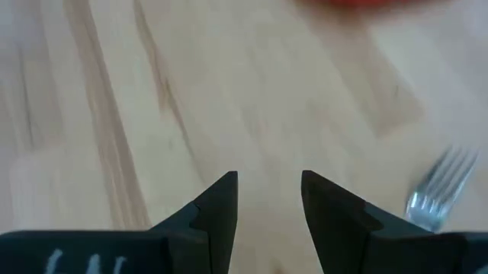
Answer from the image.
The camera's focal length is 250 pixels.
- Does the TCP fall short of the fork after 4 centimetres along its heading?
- yes
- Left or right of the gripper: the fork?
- right
